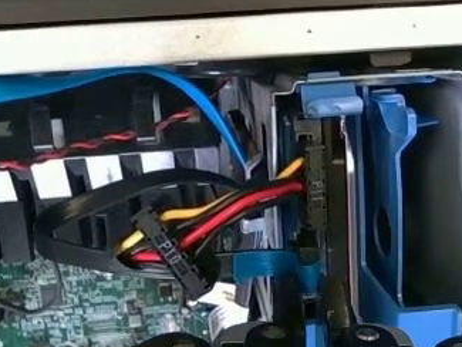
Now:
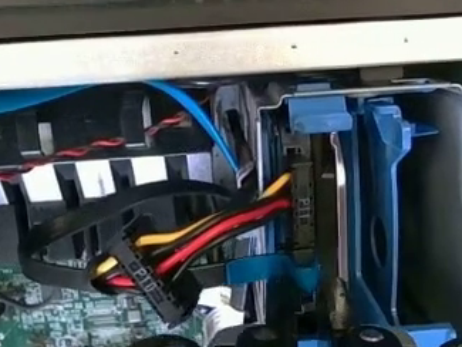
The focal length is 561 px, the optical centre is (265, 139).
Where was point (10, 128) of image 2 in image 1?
[23, 124]
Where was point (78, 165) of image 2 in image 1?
[89, 160]
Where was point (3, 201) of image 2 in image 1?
[12, 197]
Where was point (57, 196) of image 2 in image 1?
[66, 193]
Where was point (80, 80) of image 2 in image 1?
[105, 64]
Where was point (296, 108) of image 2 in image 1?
[309, 94]
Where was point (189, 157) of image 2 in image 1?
[197, 151]
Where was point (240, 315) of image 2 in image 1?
[245, 312]
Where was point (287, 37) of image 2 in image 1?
[303, 22]
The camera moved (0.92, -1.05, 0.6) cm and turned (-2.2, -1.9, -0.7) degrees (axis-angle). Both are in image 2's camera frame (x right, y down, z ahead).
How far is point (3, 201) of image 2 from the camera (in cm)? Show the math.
Same point in image 1: (12, 197)
Lens distortion: small
Without the rotation = (12, 197) rotated by (2.2, 1.9, 0.7) degrees = (34, 172)
Disparity in x = 34 - 3 = 31 px
Pixels from centre = 34 - 265 = -231 px
Depth = (focal length · move right - pixels from centre · move ahead) / disparity = (561 · 0.92 - (-231) · 0.6) / 31 = (516.12 - (-138.6)) / 31 = 654.72 / 31 = 21.1 cm
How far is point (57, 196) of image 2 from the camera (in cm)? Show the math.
Same point in image 1: (66, 193)
Lens distortion: small
Without the rotation = (66, 193) rotated by (2.2, 1.9, 0.7) degrees = (87, 169)
Disparity in x = 87 - 57 = 30 px
Pixels from centre = 87 - 265 = -178 px
Depth = (focal length · move right - pixels from centre · move ahead) / disparity = (561 · 0.92 - (-178) · 0.6) / 30 = (516.12 - (-106.8)) / 30 = 622.92 / 30 = 20.8 cm
